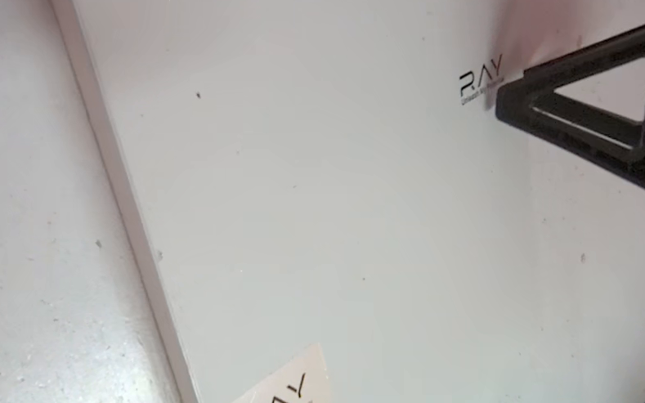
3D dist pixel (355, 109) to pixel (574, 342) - 27.5 cm
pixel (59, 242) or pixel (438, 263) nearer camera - Pixel (59, 242)
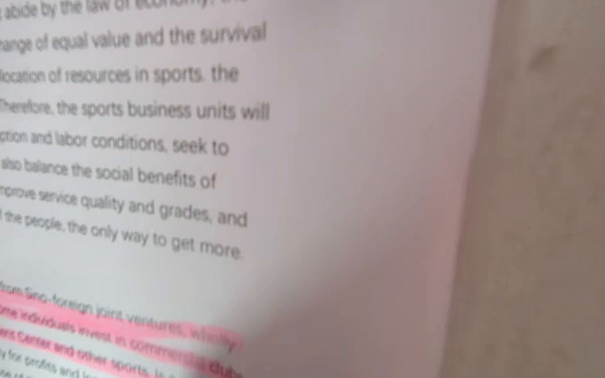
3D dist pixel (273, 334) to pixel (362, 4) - 5.9 cm
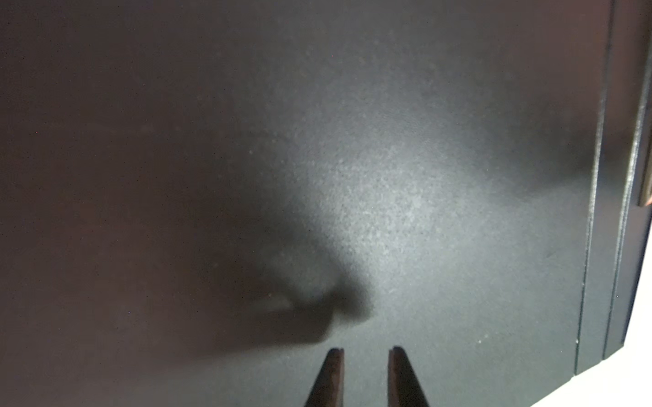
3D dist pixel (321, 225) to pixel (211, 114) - 3.7 cm
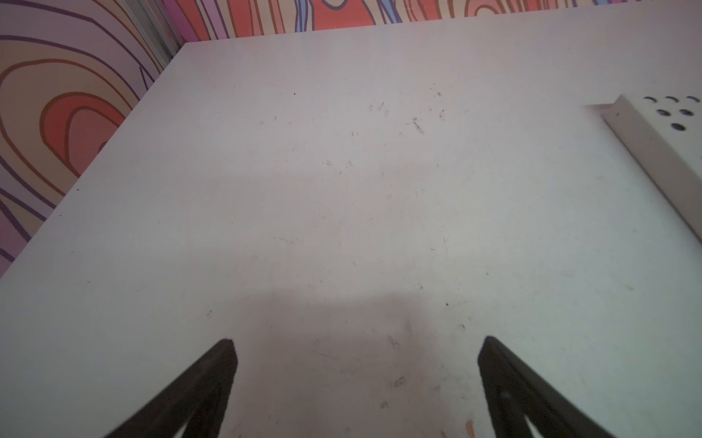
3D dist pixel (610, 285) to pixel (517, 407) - 10.8 cm
